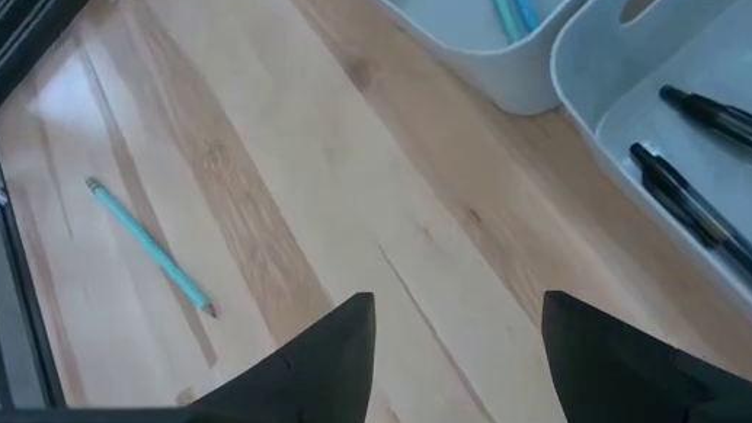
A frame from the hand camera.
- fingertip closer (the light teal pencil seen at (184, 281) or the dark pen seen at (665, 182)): dark pen
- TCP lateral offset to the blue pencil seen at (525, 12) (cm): 5.0 to the right
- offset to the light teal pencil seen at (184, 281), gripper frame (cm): 16.6 to the left, 9.1 down and 19.0 forward
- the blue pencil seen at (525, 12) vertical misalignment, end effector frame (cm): 7.5 up
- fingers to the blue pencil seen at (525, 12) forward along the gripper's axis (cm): 18.4
